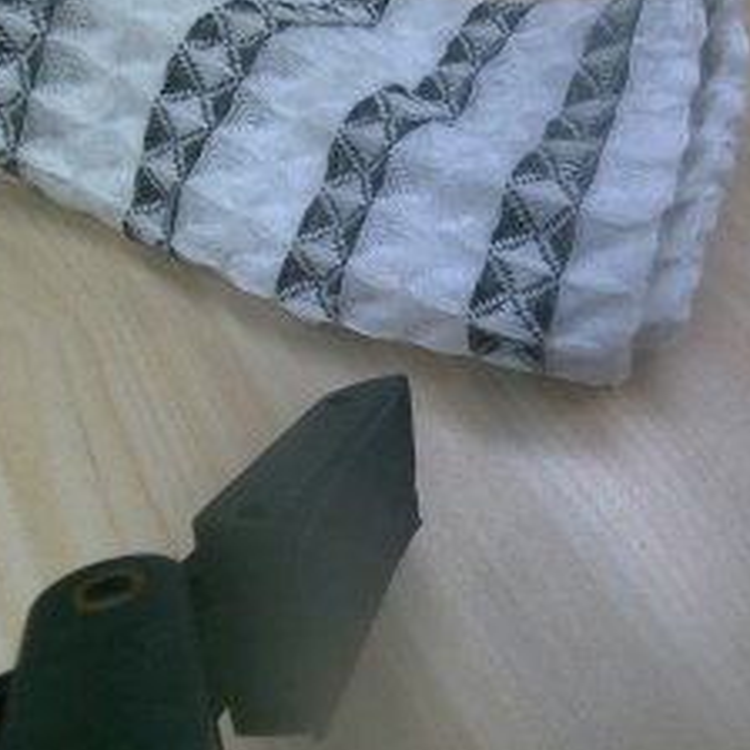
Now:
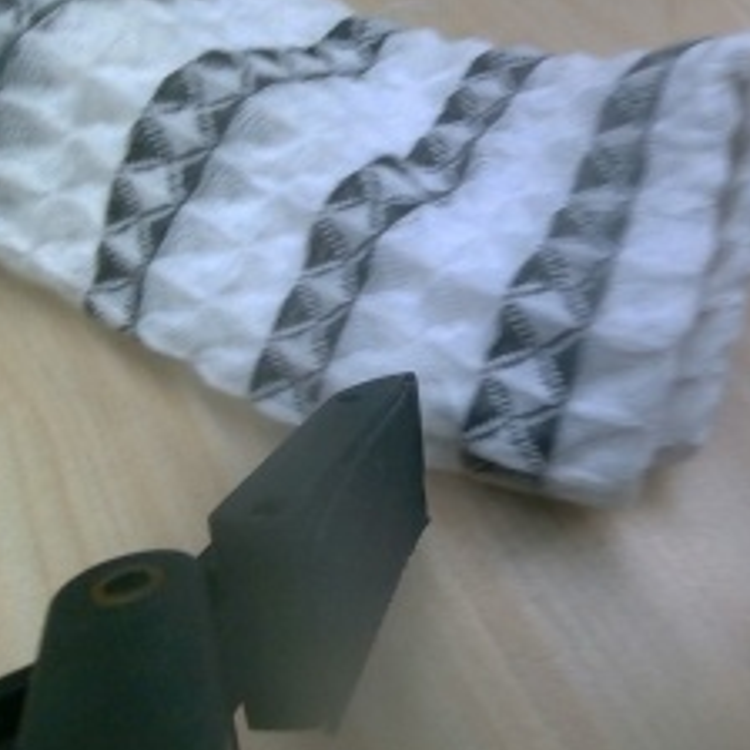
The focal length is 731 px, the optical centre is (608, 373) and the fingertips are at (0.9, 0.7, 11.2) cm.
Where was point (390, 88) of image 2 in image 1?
[397, 39]
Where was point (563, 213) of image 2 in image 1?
[556, 121]
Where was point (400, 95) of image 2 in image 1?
[406, 44]
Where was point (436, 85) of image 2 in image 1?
[439, 33]
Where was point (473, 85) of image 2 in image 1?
[472, 30]
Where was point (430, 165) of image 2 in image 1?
[436, 99]
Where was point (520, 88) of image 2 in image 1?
[514, 30]
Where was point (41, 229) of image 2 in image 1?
[85, 157]
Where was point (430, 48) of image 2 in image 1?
[432, 2]
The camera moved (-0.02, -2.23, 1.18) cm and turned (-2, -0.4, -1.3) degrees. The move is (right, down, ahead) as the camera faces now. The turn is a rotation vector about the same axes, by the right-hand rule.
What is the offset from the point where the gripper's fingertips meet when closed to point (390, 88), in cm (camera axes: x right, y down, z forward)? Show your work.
Same point in image 1: (397, 39)
Lens distortion: small
Without the rotation = (397, 39) rotated by (2, 0.4, 1.3) degrees = (407, 4)
Shift in y = 4 - 88 = -84 px
Pixels from centre = 4 - 373 = -369 px
Depth = (focal length * move down - pixels from centre * move ahead) / shift = (731 * (-2.23) - (-369) * 1.18) / (-84) = (-1630.13 - (-435.42)) / (-84) = -1194.71 / (-84) = 14.2 cm
Right of the camera = (x - centre x) * depth / focal length = (390 - 608) * 14.2 / 731 = -4.2 cm
Down from the camera = (y - centre y) * depth / focal length = (88 - 373) * 14.2 / 731 = -5.5 cm
Offset = (right, down, depth) - fingertips = (-4.2, -5.5, 14.2) - (0.9, 0.7, 11.2) = (-5.1, -6.2, 3.0) cm
Between the fingers? no
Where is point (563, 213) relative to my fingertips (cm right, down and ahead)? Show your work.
Same point in image 1: (556, 121)
Lens distortion: small
Without the rotation = (556, 121) rotated by (2, 0.4, 1.3) degrees = (567, 91)
Shift in y = 91 - 213 = -122 px
Pixels from centre = 91 - 373 = -282 px
Depth = (focal length * move down - pixels from centre * move ahead) / shift = (731 * (-2.23) - (-282) * 1.18) / (-122) = (-1630.13 - (-332.76)) / (-122) = -1297.37 / (-122) = 10.6 cm
Right of the camera = (x - centre x) * depth / focal length = (563 - 608) * 10.6 / 731 = -0.7 cm
Down from the camera = (y - centre y) * depth / focal length = (213 - 373) * 10.6 / 731 = -2.3 cm
Offset = (right, down, depth) - fingertips = (-0.7, -2.3, 10.6) - (0.9, 0.7, 11.2) = (-1.6, -3.0, -0.6) cm
Between the fingers? no
